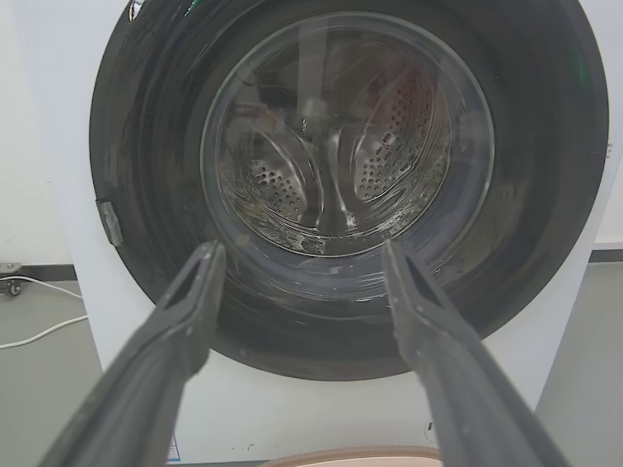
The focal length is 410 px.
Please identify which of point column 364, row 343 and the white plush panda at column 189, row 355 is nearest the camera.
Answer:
not found
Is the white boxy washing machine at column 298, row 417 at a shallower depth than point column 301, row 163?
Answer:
no
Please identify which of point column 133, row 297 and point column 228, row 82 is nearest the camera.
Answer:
point column 228, row 82
